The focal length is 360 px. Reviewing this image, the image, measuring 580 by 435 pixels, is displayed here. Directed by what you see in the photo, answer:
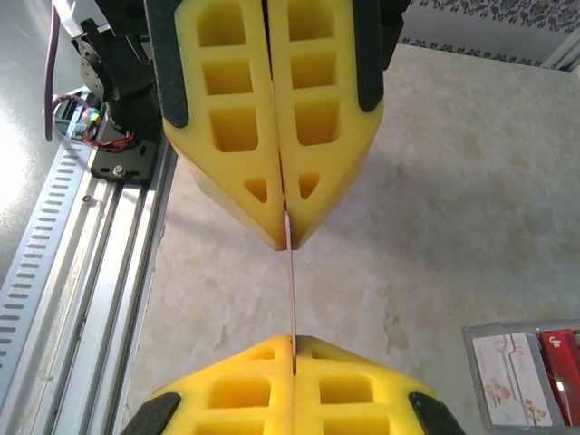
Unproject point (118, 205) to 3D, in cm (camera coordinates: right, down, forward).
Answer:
(-20.5, -1.9, 42.2)

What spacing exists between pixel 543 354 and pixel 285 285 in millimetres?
282

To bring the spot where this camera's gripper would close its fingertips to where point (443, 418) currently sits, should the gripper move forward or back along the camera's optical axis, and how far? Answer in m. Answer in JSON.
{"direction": "back", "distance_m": 0.037}

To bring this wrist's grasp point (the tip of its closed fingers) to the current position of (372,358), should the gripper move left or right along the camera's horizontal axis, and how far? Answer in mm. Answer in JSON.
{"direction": "right", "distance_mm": 90}

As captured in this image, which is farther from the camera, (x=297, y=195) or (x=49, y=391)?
(x=49, y=391)

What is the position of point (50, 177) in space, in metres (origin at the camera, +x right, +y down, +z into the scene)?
(-0.288, -0.053, 0.424)

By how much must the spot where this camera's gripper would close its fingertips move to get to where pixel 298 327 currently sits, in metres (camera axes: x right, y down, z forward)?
(0.009, 0.081, 0.297)

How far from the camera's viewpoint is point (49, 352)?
0.34 meters

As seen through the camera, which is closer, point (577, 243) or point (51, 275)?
point (51, 275)

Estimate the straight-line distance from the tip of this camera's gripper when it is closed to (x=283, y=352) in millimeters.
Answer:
14

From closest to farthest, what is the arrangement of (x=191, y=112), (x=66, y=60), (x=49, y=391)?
(x=191, y=112)
(x=49, y=391)
(x=66, y=60)

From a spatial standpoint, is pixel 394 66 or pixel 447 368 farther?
pixel 394 66

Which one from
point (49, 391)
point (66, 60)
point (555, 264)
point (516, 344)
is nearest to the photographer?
point (49, 391)

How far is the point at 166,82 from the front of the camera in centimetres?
8.2

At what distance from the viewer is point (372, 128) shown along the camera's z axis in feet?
0.28

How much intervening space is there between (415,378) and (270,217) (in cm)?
37.3

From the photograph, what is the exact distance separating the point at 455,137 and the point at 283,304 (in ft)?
1.26

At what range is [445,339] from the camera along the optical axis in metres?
0.41

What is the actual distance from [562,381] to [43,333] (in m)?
0.52

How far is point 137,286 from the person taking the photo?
38.4 cm

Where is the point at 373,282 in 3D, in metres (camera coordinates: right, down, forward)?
(0.100, 0.073, 0.428)

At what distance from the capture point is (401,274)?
0.44 metres

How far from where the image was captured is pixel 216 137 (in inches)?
3.49

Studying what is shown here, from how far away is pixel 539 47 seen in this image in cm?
71.5

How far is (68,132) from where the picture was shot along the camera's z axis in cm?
45.4

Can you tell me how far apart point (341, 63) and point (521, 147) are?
613 millimetres

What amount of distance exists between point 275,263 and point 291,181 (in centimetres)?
34.1
